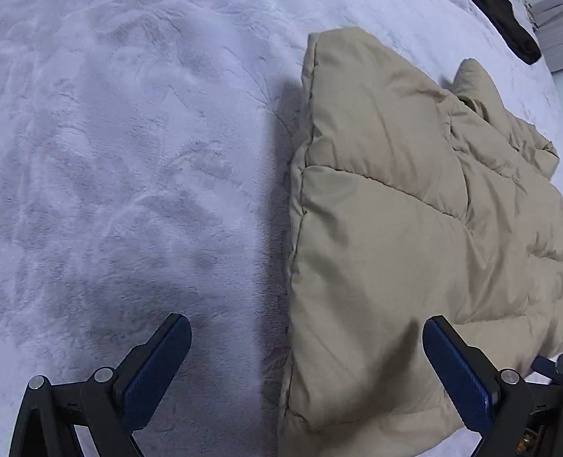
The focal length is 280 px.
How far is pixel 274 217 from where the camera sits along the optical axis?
0.162 metres

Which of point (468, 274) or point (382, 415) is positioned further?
point (468, 274)

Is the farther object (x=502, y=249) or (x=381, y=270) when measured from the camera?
(x=502, y=249)

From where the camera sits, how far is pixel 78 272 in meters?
0.117

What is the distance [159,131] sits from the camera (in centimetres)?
14.6

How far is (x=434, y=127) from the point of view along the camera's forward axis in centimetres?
15.7

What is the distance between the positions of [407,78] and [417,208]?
0.088 metres

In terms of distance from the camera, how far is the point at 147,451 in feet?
0.347

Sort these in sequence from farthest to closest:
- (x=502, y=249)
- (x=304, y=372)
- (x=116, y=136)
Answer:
1. (x=502, y=249)
2. (x=116, y=136)
3. (x=304, y=372)

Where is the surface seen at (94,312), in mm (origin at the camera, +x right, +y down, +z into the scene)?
(-98, 42, 116)

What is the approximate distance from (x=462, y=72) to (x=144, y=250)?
358 millimetres

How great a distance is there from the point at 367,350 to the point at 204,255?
0.095 metres

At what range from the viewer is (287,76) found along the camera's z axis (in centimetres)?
17.7

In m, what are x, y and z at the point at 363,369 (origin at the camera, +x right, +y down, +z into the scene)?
(0.038, 0.066, 0.115)

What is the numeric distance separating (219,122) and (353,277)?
11.8 centimetres

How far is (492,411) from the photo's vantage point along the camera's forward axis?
0.046 meters

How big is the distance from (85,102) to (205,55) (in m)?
0.085

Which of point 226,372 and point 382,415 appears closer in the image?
point 382,415

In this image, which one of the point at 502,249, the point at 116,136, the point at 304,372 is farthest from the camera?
the point at 502,249

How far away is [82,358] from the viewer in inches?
4.17

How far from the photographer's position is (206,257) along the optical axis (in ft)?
0.477

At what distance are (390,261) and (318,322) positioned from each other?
4.4 centimetres

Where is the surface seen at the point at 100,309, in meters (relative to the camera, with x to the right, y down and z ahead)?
(-0.095, 0.041, 0.118)
